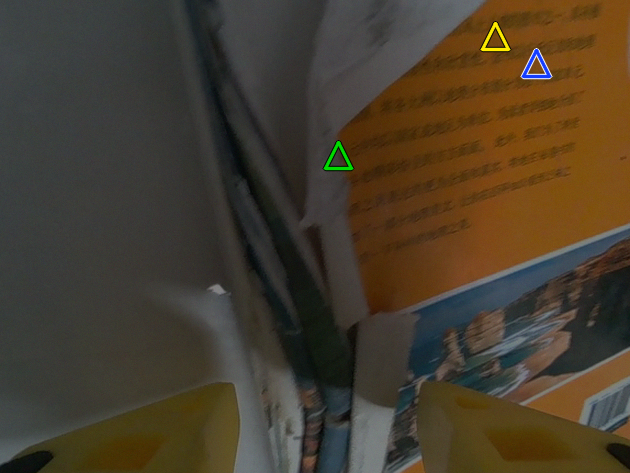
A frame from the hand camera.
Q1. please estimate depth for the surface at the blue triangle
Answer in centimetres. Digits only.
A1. 8.4

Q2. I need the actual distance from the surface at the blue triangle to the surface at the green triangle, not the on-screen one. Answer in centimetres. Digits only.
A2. 4.5

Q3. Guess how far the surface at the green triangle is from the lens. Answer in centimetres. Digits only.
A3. 7.8

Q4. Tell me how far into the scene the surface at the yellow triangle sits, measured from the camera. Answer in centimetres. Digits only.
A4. 8.0

